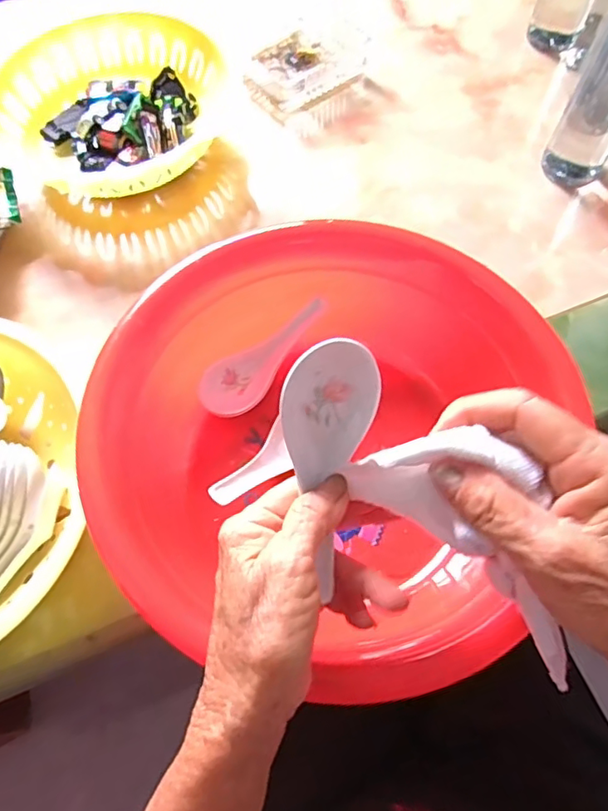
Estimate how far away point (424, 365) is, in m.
0.34
